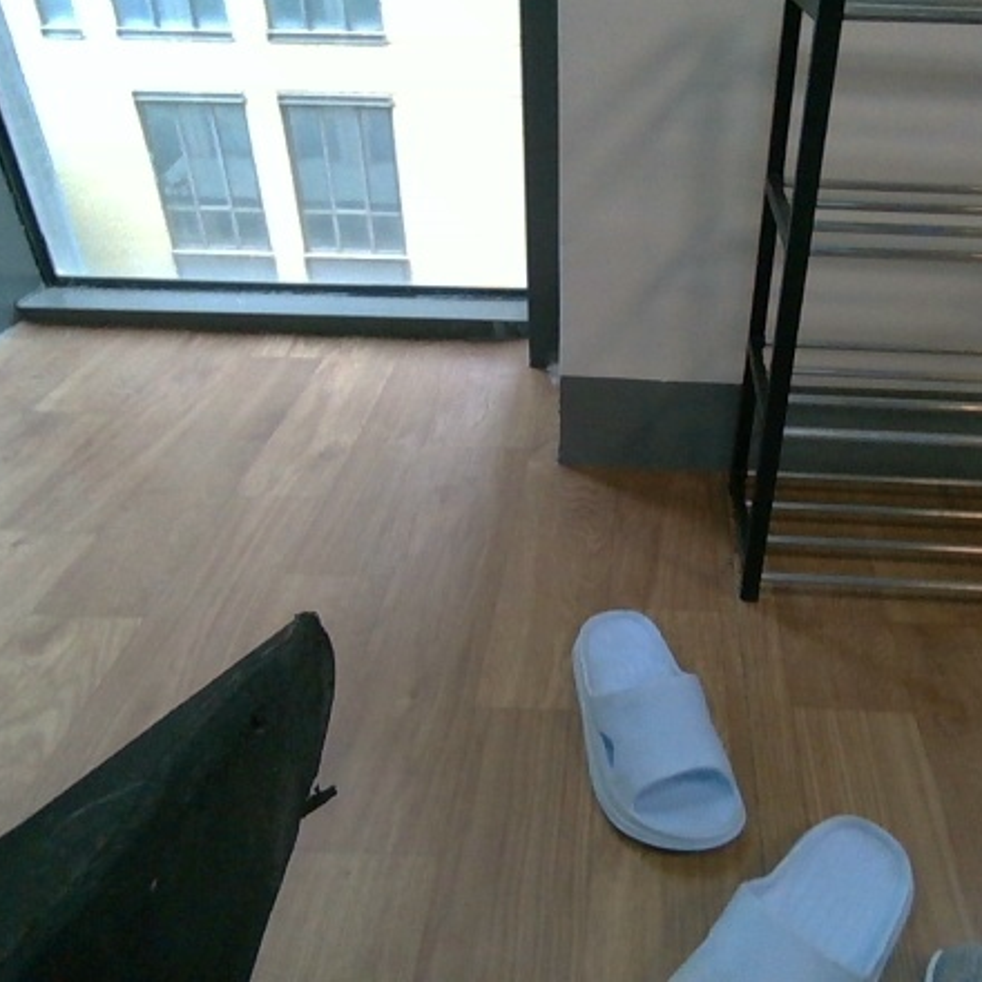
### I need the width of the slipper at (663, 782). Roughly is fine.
Somewhere near 9 centimetres.

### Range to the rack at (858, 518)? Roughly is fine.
About 93 centimetres from the camera.

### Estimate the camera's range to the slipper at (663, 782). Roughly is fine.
Depth: 62 centimetres.

